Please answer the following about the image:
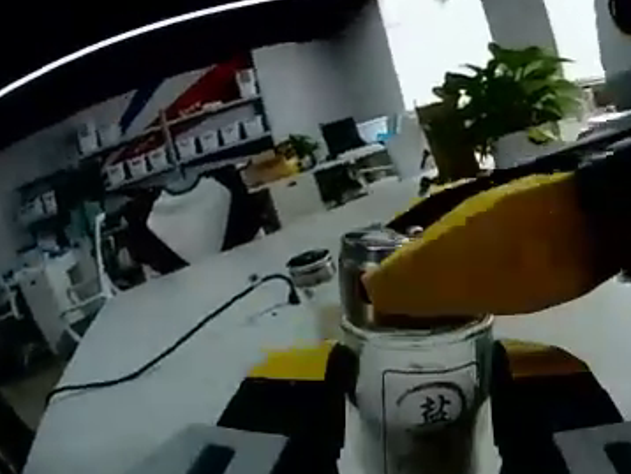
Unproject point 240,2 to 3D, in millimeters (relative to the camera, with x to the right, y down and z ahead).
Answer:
(-917, -2282, 3199)

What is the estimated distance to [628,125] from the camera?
0.102m

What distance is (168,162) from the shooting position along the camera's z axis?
4834mm

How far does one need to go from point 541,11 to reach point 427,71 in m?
1.694

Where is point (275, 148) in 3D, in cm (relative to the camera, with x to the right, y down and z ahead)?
(-39.3, -81.0, 343.8)

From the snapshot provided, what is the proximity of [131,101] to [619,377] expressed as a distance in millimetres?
5854

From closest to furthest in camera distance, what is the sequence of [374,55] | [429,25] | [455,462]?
[455,462]
[429,25]
[374,55]

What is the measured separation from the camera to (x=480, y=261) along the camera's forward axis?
0.207 ft

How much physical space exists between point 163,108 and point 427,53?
375.7 centimetres

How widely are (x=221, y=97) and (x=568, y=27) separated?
14.813ft

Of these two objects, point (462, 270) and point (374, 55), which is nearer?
point (462, 270)

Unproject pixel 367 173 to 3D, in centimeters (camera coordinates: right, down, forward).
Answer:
(39.1, -48.1, 276.6)

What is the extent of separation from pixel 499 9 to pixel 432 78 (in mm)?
1283

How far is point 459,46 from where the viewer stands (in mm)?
2948

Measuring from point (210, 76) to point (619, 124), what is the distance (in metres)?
5.631

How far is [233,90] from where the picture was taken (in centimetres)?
503.8

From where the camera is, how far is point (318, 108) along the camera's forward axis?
5.231 m

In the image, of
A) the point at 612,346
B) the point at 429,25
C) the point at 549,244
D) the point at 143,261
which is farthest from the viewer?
the point at 429,25

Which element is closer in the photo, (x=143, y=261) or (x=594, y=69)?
(x=143, y=261)

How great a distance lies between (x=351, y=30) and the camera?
4.652 metres

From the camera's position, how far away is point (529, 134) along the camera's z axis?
0.761 metres

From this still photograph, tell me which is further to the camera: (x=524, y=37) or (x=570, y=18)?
(x=524, y=37)

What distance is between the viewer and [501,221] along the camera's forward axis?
0.060m
